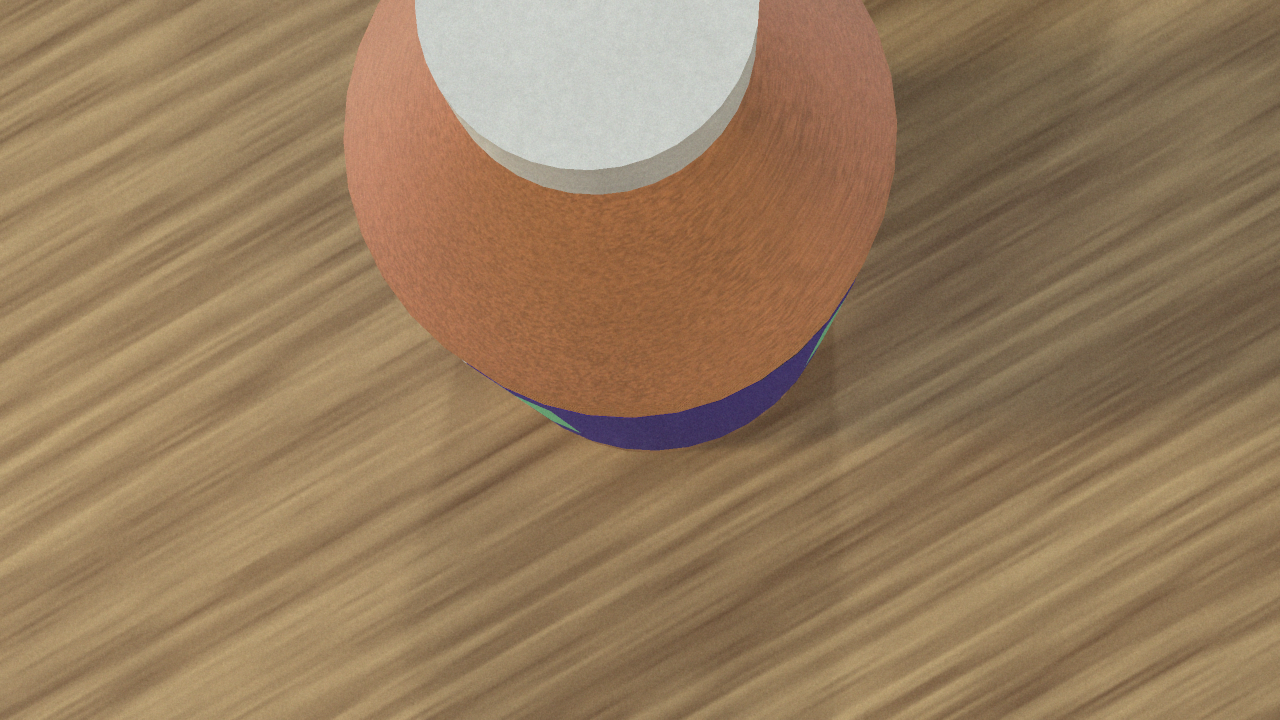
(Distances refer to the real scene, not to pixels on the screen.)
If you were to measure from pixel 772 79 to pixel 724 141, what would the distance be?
1.0 cm

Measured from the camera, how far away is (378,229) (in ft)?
0.764

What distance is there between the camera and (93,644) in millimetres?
372

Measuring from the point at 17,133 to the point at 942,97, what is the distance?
0.170 meters

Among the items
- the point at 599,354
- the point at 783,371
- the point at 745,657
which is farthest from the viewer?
the point at 745,657

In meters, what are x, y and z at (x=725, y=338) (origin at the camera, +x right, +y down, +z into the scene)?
(0.009, -0.002, 0.227)

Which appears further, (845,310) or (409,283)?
(845,310)

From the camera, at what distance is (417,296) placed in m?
0.233

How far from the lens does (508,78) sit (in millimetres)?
178

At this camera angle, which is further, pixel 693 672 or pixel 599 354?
pixel 693 672

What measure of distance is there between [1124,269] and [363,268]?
0.452 ft

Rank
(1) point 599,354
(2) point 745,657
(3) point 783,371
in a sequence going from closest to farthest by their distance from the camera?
(1) point 599,354 → (3) point 783,371 → (2) point 745,657

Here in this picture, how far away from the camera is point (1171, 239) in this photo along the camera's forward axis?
37.1 centimetres

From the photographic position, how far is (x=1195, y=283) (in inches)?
14.57

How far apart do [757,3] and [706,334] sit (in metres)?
0.054

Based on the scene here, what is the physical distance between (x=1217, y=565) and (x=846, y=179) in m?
0.171

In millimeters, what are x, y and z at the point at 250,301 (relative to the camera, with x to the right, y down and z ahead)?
(-71, -11, 376)

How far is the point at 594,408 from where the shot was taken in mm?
239

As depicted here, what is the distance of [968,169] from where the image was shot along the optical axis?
1.225ft

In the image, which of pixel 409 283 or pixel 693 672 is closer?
pixel 409 283

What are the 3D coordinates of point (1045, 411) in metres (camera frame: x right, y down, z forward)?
(0.073, 0.009, 0.369)

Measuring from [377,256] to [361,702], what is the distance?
15.3 centimetres

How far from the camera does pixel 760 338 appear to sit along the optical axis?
9.05 inches
